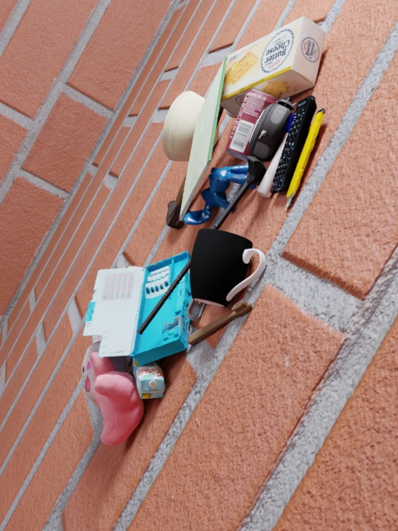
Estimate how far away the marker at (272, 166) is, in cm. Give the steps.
Edges: (282, 140), (268, 198)
True size across the view ≈ 9.2 cm
Size in the image = √((282 − 268)² + (198 − 140)²) = 60 px
Focal length ≈ 680 px
Distance from the camera = focal length × true size ÷ size in the image = 680 × 9.2 ÷ 60 = 104.3 cm
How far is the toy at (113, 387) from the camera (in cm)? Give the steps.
Edges: (93, 343), (125, 441)
True size across the view ≈ 17.6 cm
Size in the image = √((125 − 93)² + (441 − 343)²) = 103 px
Distance from the camera = focal length × true size ÷ size in the image = 680 × 17.6 ÷ 103 = 116.2 cm
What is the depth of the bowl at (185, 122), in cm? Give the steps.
Edges: (190, 91), (171, 160)
True size across the view ≈ 15.2 cm
Size in the image = √((190 − 171)² + (160 − 91)²) = 72 px
Distance from the camera = focal length × true size ÷ size in the image = 680 × 15.2 ÷ 72 = 143.6 cm
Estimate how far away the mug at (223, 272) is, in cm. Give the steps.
Edges: (224, 230), (224, 306)
True size across the view ≈ 10.9 cm
Size in the image = 306 − 230 = 76 px
Distance from the camera = focal length × true size ÷ size in the image = 680 × 10.9 ÷ 76 = 97.5 cm
